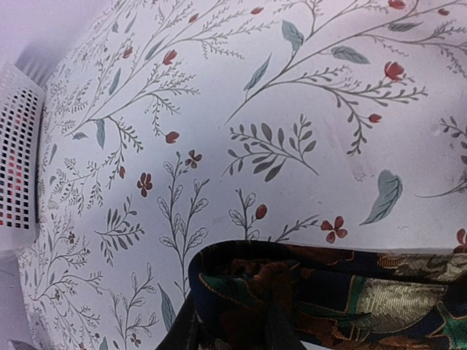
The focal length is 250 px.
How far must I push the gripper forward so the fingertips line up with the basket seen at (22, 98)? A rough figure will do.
approx. 25 cm
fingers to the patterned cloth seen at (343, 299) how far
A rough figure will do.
approx. 5 cm
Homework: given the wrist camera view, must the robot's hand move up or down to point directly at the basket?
up
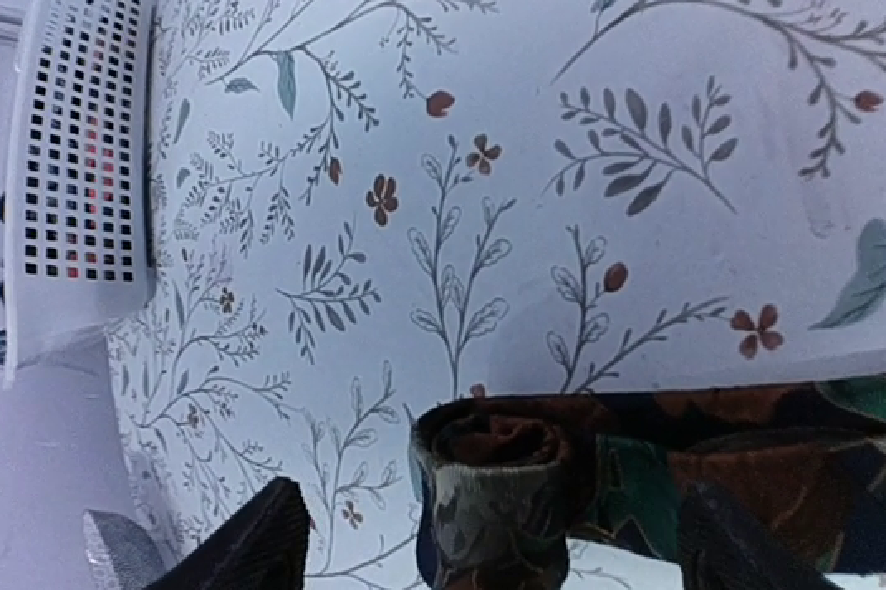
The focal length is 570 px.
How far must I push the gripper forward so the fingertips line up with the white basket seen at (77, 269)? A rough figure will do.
approx. 17 cm
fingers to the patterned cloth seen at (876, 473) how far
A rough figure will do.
approx. 8 cm
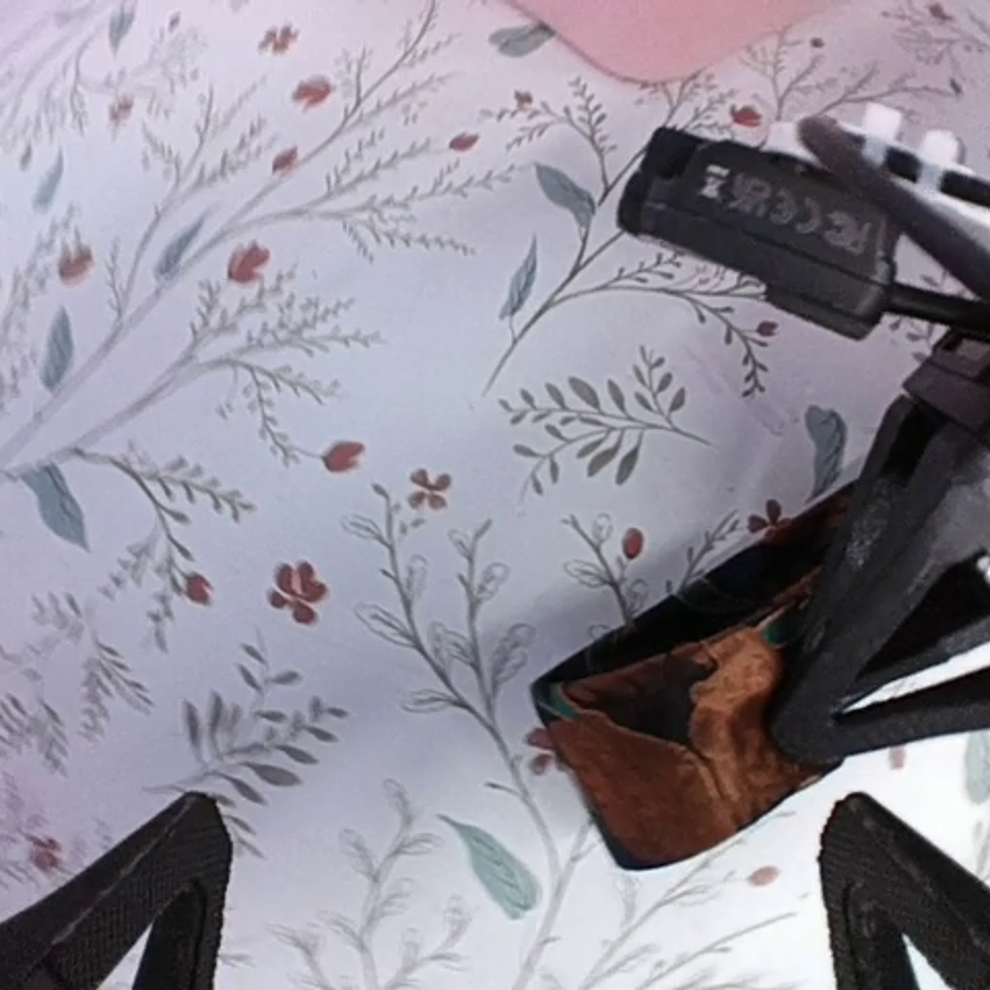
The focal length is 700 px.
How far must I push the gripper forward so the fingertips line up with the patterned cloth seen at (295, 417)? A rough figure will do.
approx. 12 cm
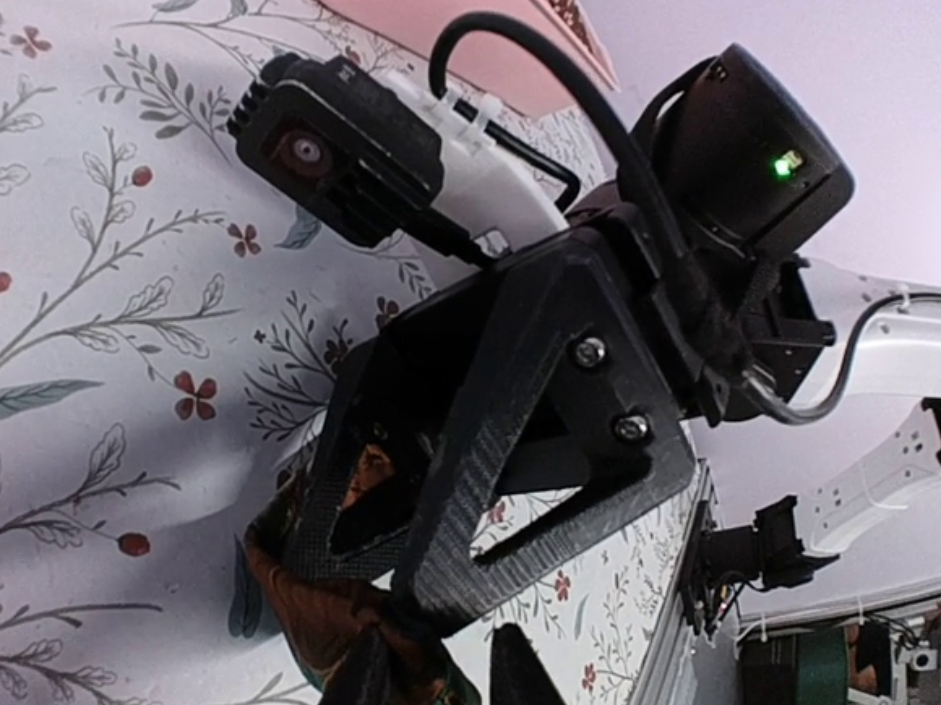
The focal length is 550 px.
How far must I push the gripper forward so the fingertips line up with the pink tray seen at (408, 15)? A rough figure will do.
approx. 24 cm
